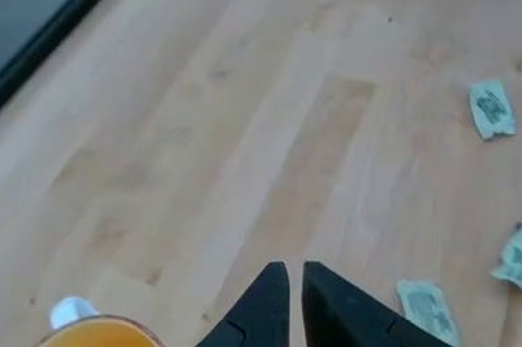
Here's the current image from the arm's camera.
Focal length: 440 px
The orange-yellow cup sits 5.9 inches from the gripper's fingertips.
